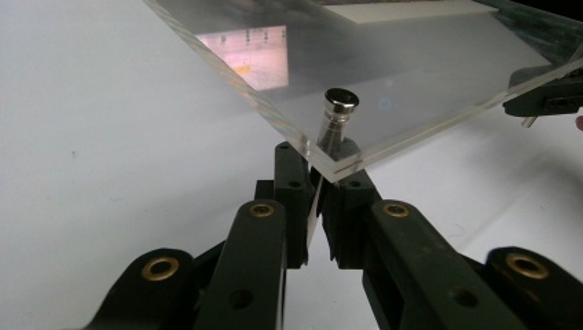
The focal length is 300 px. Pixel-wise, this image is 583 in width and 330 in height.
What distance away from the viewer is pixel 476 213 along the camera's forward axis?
204 millimetres

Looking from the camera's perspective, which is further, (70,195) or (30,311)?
(70,195)

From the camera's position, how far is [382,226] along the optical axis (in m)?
0.07

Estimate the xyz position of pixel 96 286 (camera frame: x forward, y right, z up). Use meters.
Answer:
(0.115, -0.076, -0.047)

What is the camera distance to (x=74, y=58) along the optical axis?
0.17m

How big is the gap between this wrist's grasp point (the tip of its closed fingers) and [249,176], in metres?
0.06

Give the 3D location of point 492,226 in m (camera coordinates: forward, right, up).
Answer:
(0.202, 0.137, -0.042)

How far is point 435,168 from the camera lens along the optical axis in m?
0.22

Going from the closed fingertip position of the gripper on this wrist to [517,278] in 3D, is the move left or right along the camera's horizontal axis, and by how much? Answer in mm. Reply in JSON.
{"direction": "right", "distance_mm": 37}

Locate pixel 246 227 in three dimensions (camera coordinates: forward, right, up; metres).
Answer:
(0.067, -0.010, -0.014)

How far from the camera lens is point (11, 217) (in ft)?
0.39

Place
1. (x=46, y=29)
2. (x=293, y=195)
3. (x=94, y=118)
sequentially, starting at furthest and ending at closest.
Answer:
(x=46, y=29)
(x=94, y=118)
(x=293, y=195)

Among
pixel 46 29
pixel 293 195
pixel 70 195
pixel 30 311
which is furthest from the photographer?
pixel 46 29

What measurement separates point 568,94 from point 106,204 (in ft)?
0.91

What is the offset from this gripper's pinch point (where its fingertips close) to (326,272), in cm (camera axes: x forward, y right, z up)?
(3.9, 1.2, -5.8)

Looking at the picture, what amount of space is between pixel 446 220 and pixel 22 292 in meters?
0.21

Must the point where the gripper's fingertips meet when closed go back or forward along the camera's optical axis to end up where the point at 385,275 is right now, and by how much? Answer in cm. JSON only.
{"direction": "back", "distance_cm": 3.8}

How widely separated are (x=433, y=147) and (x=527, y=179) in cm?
9.3

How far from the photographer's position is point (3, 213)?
11.9 cm

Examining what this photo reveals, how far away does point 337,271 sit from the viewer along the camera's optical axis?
14.9 cm

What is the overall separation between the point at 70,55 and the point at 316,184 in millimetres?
172

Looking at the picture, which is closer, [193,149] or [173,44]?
[193,149]

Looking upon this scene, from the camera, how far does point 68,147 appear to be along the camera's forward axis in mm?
141

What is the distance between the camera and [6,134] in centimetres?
13.6

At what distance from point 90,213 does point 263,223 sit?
0.10 meters

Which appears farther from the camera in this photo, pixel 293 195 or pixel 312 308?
pixel 312 308

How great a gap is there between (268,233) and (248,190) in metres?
0.10
